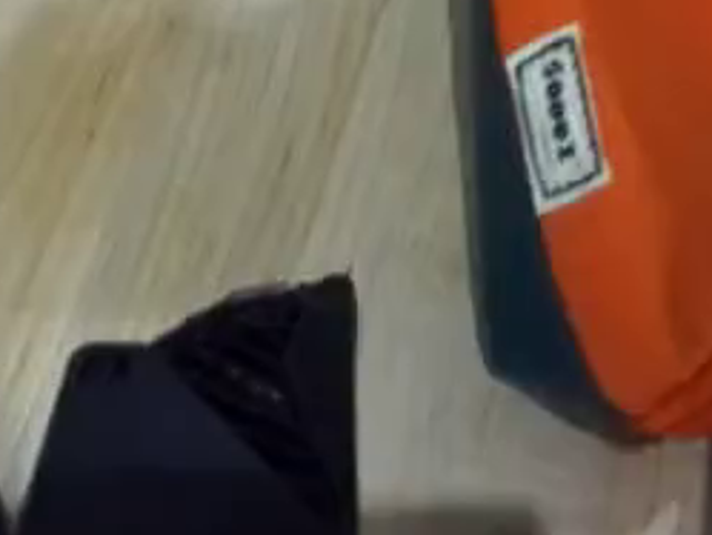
the spot at pixel column 521, row 444-the spot at pixel column 704, row 296 closer to camera	the spot at pixel column 704, row 296
the spot at pixel column 35, row 416 ↔ the spot at pixel column 315, row 121 distance	96 millimeters
the spot at pixel column 315, row 121 range from camera	259 millimeters
the spot at pixel column 676, row 510 ↔ the spot at pixel column 521, row 444 distance	38 millimeters
range to the spot at pixel column 676, row 510	237 millimeters
viewer distance to the spot at pixel column 370, row 359	240 millimeters
distance between the spot at pixel column 704, row 296 and the spot at pixel column 470, row 413	67 millimeters
